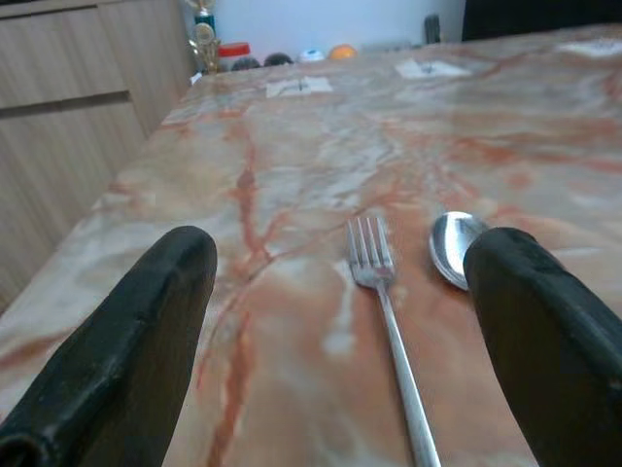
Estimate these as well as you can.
Pixel (x=117, y=99) sits deeper in the scene than pixel (x=224, y=370), by 638mm.
Pixel (x=79, y=90) sits 804mm from the camera.
Seen from the camera, the fork located at (x=387, y=307) lies at a depth of 201mm.
Between the fork located at (x=387, y=307) and pixel (x=205, y=301), the distance is 122mm.
In the real scene, pixel (x=242, y=356) and pixel (x=79, y=90) are separated by 838mm, point to point.
Pixel (x=205, y=301) has a depth from the camera of 99mm.
